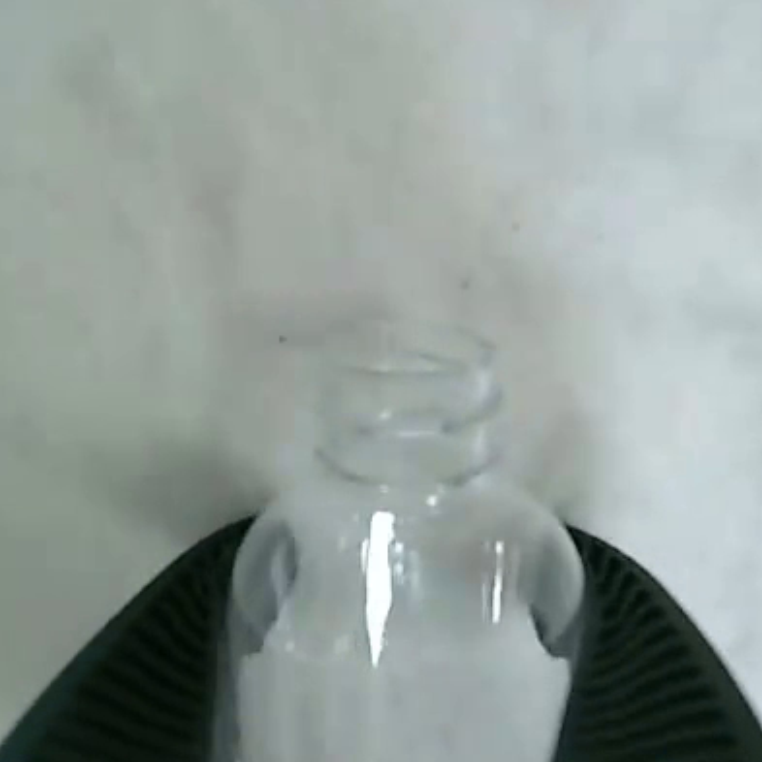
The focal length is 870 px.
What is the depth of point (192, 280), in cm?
11.1
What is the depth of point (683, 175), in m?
0.10
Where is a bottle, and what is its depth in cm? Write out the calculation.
Position in the image: (408, 592)
Endpoints: (229, 599), (580, 599)
Apparent span = 580 − 229 = 351 px
Real span ≈ 4.6 cm
Depth = focal length × real span / apparent span = 870 × 4.6 / 351 = 11.4 cm
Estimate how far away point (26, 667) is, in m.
0.14
